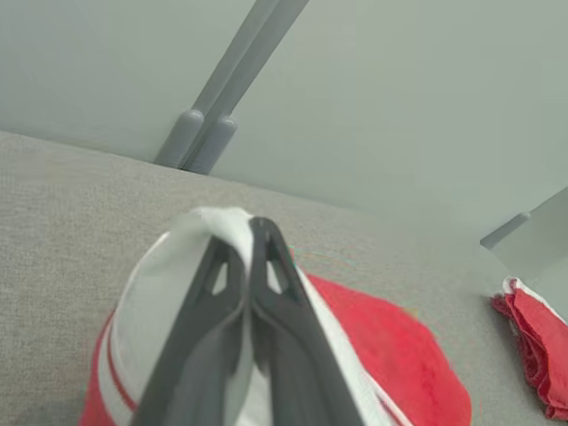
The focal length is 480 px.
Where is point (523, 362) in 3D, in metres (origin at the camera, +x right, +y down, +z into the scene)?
(0.270, 0.169, 0.561)

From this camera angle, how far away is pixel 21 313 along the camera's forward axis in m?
0.263

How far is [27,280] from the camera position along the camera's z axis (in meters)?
0.278

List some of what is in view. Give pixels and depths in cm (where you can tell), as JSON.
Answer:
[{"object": "garment", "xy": [417, 368]}, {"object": "grey post", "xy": [251, 28], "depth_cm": 65.0}, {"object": "cloth", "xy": [561, 368], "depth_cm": 52.1}]

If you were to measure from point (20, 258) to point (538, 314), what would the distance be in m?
0.554

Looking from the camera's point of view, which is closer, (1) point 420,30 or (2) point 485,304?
(2) point 485,304

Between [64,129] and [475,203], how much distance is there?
3.205ft

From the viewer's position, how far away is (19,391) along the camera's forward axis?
0.238 metres

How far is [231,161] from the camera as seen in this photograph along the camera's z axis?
2.843ft

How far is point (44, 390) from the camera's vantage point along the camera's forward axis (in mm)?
245

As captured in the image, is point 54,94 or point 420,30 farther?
point 420,30

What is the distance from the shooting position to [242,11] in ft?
2.053

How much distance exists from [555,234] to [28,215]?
249.6 cm

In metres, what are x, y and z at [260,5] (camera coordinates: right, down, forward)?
(-0.032, -0.281, 0.630)

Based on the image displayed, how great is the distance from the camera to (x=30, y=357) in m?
0.251

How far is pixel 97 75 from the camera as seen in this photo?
2.070 feet

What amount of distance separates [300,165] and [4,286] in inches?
27.65

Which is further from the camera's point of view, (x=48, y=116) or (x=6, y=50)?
(x=48, y=116)
